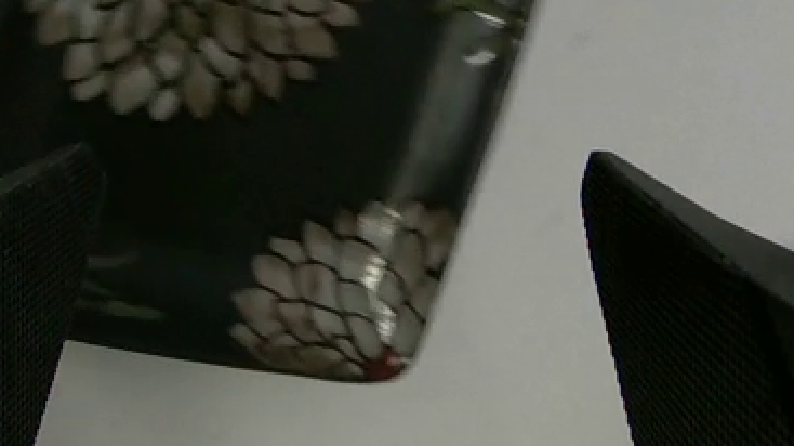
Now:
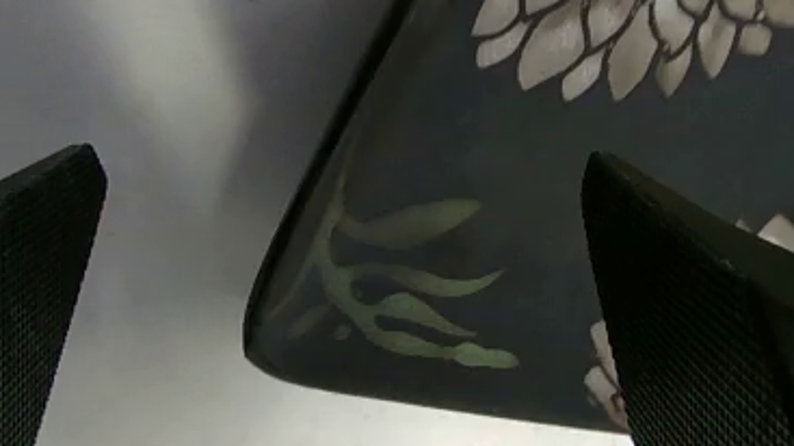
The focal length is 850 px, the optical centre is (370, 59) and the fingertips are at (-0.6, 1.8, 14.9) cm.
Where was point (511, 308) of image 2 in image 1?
[157, 277]
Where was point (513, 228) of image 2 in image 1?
[145, 215]
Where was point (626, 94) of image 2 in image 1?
[206, 114]
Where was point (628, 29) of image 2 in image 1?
[189, 69]
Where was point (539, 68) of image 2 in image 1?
[126, 99]
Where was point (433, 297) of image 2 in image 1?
[88, 270]
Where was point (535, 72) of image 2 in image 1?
[124, 102]
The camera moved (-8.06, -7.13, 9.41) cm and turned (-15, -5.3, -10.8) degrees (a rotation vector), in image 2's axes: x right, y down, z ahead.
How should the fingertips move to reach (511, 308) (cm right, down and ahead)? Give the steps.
Match in image 1: (157, 277)
Lens distortion: small
With the camera's turn undone = (157, 277) rotated by (15, 5.3, 10.8) degrees = (228, 15)
Disparity in y = 15 - 308 = -293 px
Pixels from centre = 15 - 59 = -44 px
Depth = (focal length · move down - pixels from centre · move ahead) / disparity = (850 · (-7.13) - (-44) · 9.41) / (-293) = (-6060.5 - (-414.04)) / (-293) = -5646.46 / (-293) = 19.3 cm
Right of the camera = (x - centre x) · depth / focal length = (511 - 370) · 19.3 / 850 = 3.2 cm
Down from the camera = (y - centre y) · depth / focal length = (308 - 59) · 19.3 / 850 = 5.7 cm
Offset = (right, down, depth) - fingertips = (3.2, 5.7, 19.3) - (-0.6, 1.8, 14.9) = (3.8, 3.9, 4.4) cm
Would the fingertips close on that exact spot? no
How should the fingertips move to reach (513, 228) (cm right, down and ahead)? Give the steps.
Match in image 1: (145, 215)
Lens distortion: small
With the camera's turn undone = (145, 215) rotated by (15, 5.3, 10.8) degrees = (225, -45)
Disparity in x = 225 - 513 = -288 px
Pixels from centre = 225 - 370 = -145 px
Depth = (focal length · move right - pixels from centre · move ahead) / disparity = (850 · (-8.06) - (-145) · 9.41) / (-288) = (-6851 - (-1364.45)) / (-288) = -5486.55 / (-288) = 19.1 cm
Right of the camera = (x - centre x) · depth / focal length = (513 - 370) · 19.1 / 850 = 3.2 cm
Down from the camera = (y - centre y) · depth / focal length = (228 - 59) · 19.1 / 850 = 3.8 cm
Offset = (right, down, depth) - fingertips = (3.2, 3.8, 19.1) - (-0.6, 1.8, 14.9) = (3.8, 2.0, 4.2) cm
Would the fingertips close on that exact spot? no
